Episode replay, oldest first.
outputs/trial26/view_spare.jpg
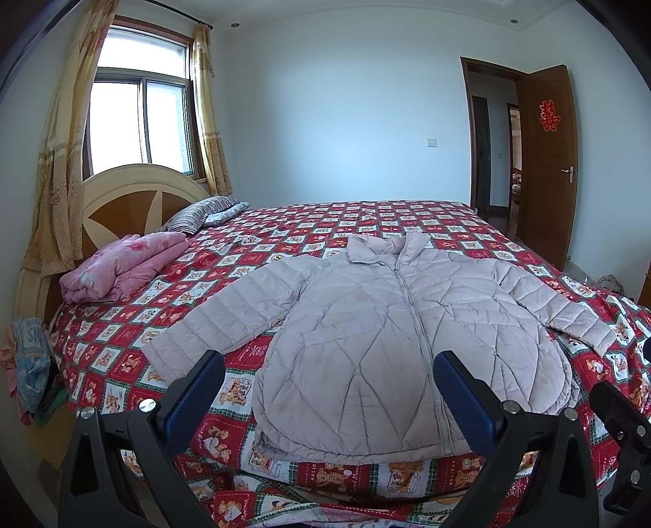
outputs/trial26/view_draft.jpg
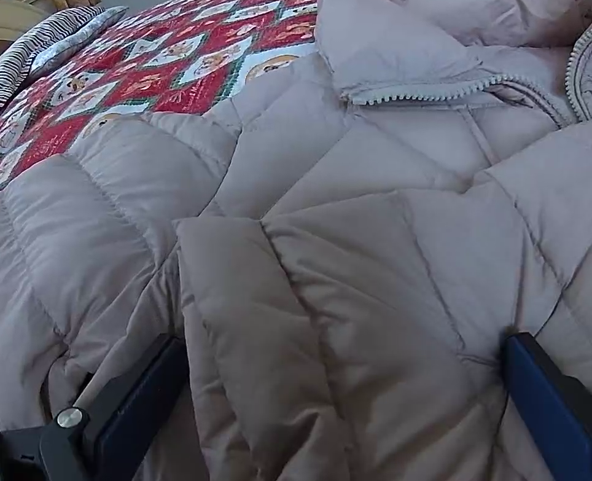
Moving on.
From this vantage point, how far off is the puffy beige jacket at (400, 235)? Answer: 4.1in
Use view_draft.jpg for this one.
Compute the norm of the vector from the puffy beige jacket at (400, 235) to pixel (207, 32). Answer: 19.7in
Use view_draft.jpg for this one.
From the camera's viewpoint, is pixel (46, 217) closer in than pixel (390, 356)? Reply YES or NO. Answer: NO
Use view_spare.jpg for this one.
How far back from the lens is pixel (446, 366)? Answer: 3.7in
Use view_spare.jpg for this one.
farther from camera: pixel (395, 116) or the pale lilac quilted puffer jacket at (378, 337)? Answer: pixel (395, 116)
